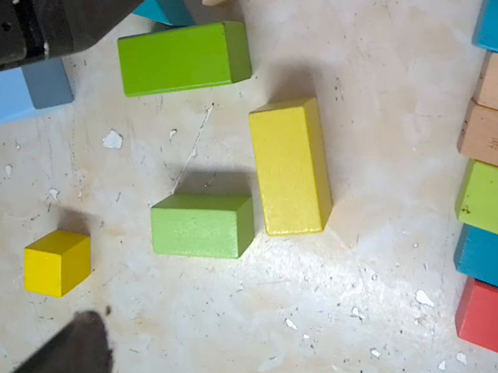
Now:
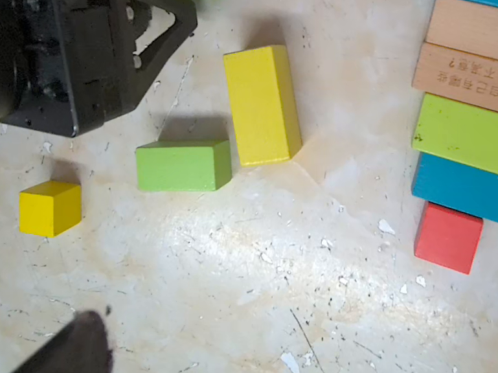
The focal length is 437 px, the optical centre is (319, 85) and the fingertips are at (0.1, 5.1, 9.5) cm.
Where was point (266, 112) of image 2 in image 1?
[295, 174]
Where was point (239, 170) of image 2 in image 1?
[263, 230]
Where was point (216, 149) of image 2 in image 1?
[239, 212]
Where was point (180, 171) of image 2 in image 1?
[199, 234]
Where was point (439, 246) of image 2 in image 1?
[484, 327]
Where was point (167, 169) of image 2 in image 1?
[185, 231]
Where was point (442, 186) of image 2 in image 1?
[490, 263]
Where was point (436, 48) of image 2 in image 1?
[489, 112]
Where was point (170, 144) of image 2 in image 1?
[189, 203]
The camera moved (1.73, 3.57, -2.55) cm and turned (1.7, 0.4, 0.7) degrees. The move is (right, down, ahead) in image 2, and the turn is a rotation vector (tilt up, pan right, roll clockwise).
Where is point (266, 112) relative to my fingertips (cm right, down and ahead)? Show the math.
In image 1: (295, 174)
Lens distortion: small
With the camera's turn undone = (295, 174) rotated by (-1.7, -0.4, -0.7) degrees = (293, 188)
Parallax in y = 188 - 112 = 76 px
Pixels from centre = 188 - 85 = 103 px
Depth = (focal length * move down - pixels from centre * move ahead) / parallax = (437 * 3.57 - 103 * (-2.55)) / 76 = (1560.09 - (-262.65)) / 76 = 1822.74 / 76 = 24.0 cm
Right of the camera = (x - centre x) * depth / focal length = (266 - 319) * 24.0 / 437 = -2.9 cm
Down from the camera = (y - centre y) * depth / focal length = (112 - 85) * 24.0 / 437 = 1.5 cm
Offset = (right, down, depth) - fingertips = (-2.9, 1.5, 24.0) - (0.1, 5.1, 9.5) = (-3.0, -3.6, 14.5) cm
If I closed now, would that point be between the fingertips? no
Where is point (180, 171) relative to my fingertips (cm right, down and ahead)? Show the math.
In image 1: (199, 234)
Lens distortion: small
With the camera's turn undone = (199, 234) rotated by (-1.7, -0.4, -0.7) degrees = (196, 250)
Parallax in y = 250 - 171 = 79 px
Pixels from centre = 250 - 85 = 165 px
Depth = (focal length * move down - pixels from centre * move ahead) / parallax = (437 * 3.57 - 165 * (-2.55)) / 79 = (1560.09 - (-420.75)) / 79 = 1980.84 / 79 = 25.1 cm
Right of the camera ~ -8.0 cm
Down from the camera ~ 4.7 cm
Offset = (right, down, depth) - fingertips = (-8.0, 4.7, 25.1) - (0.1, 5.1, 9.5) = (-8.1, -0.4, 15.6) cm
If I closed now, would that point be between the fingertips? no
